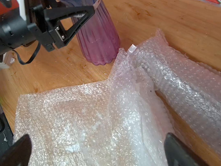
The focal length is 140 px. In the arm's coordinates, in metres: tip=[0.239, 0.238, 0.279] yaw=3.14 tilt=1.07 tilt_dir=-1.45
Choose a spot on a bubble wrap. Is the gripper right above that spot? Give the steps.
Bubble wrap: pixel (76, 123)
Going straight down, the gripper lands at: (124, 155)
Error right in the image ≈ -0.121 m
Error up in the image ≈ 0.069 m
Image right, in the arm's axes = (cos(yaw), sin(yaw)) = (cos(3.14), sin(3.14)) = (-1.000, 0.002)
Image up, in the arm's axes = (-sin(yaw), cos(yaw)) = (-0.002, -1.000)
Move = error right × image right + error up × image up = -0.121 × (-1.000, 0.002) + 0.069 × (-0.002, -1.000) = (0.121, -0.069) m
Target = tip + move = (0.239, 0.238) + (0.121, -0.069) = (0.360, 0.169) m
Distance to move = √(0.121² + (-0.069)²) = 0.139 m
Lined up (within 0.02 m)? 0.139 ≥ 0.02, so no
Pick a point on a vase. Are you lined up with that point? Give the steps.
Vase: pixel (96, 32)
Going straight down, the gripper lands at: (124, 155)
Error right in the image ≈ -0.033 m
Error up in the image ≈ 0.215 m
Image right, in the arm's axes = (cos(yaw), sin(yaw)) = (cos(3.14), sin(3.14)) = (-1.000, 0.002)
Image up, in the arm's axes = (-sin(yaw), cos(yaw)) = (-0.002, -1.000)
Move = error right × image right + error up × image up = -0.033 × (-1.000, 0.002) + 0.215 × (-0.002, -1.000) = (0.033, -0.215) m
Target = tip + move = (0.239, 0.238) + (0.033, -0.215) = (0.272, 0.023) m
Distance to move = √(0.033² + (-0.215)²) = 0.218 m
Lined up (within 0.02 m)? 0.218 ≥ 0.02, so no
